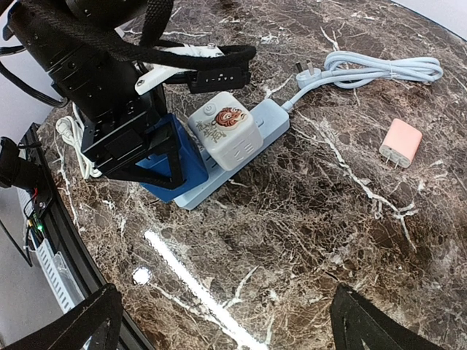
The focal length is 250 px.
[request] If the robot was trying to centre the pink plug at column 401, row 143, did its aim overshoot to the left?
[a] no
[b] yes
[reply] b
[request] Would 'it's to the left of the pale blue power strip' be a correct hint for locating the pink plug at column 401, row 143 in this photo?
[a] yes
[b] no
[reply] b
